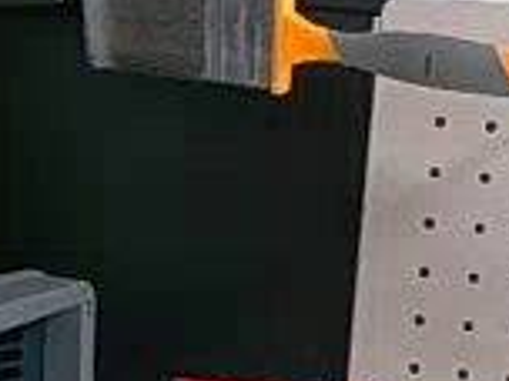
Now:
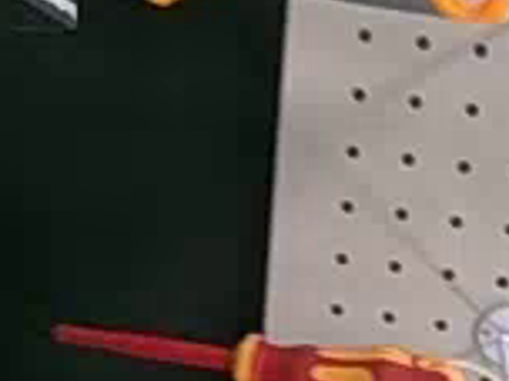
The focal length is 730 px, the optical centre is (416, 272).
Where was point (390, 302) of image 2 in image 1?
[464, 359]
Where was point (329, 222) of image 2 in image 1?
[409, 286]
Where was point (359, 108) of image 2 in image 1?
[435, 184]
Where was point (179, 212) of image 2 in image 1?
[268, 282]
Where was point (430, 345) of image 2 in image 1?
out of view
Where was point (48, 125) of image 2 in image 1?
[154, 207]
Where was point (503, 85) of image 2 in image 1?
out of view
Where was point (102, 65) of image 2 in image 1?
[204, 154]
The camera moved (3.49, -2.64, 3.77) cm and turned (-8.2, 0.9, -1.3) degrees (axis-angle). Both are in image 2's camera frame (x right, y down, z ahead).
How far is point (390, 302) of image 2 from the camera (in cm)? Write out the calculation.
In image 1: (464, 359)
Lens distortion: small
Without the rotation = (464, 359) rotated by (8.2, -0.9, 1.3) degrees = (451, 255)
Disparity in x = 451 − 390 = 61 px
Pixels from centre = 451 − 416 = 35 px
Depth = (focal length × move right − pixels from centre × move ahead) ÷ disparity = (730 × 3.49 − 35 × 3.77) ÷ 61 = (2547.7 − 131.95) ÷ 61 = 2415.75 ÷ 61 = 39.6 cm
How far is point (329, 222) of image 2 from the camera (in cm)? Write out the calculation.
In image 1: (409, 286)
Lens distortion: small
Without the rotation = (409, 286) rotated by (8.2, -0.9, 1.3) degrees = (398, 181)
Disparity in x = 398 − 329 = 69 px
Pixels from centre = 398 − 416 = -18 px
Depth = (focal length × move right − pixels from centre × move ahead) ÷ disparity = (730 × 3.49 − (-18) × 3.77) ÷ 69 = (2547.7 − (-67.86)) ÷ 69 = 2615.56 ÷ 69 = 37.9 cm
